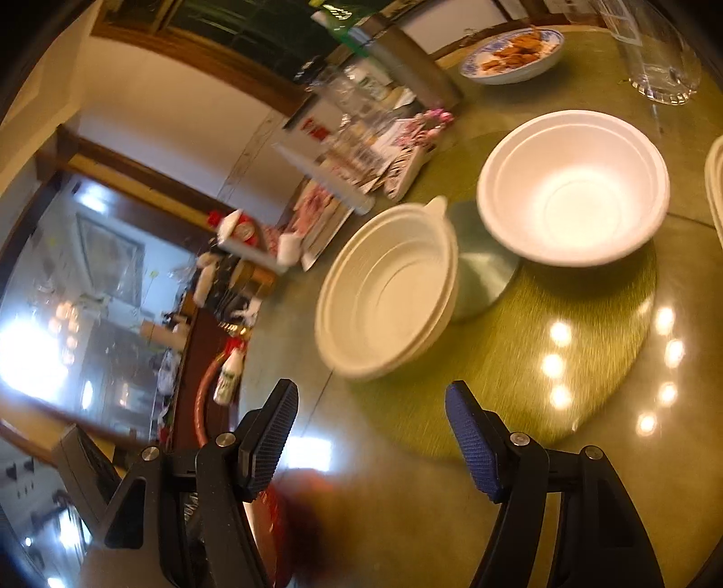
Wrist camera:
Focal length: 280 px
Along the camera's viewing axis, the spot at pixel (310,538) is 26 cm out.
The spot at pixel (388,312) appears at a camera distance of 26 cm.
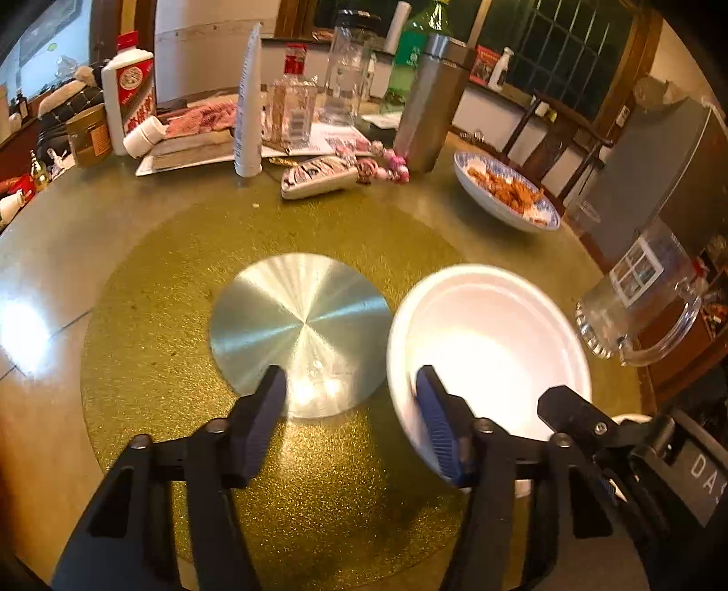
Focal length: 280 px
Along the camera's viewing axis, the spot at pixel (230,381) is 14 cm out.
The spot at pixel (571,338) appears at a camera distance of 14 cm.
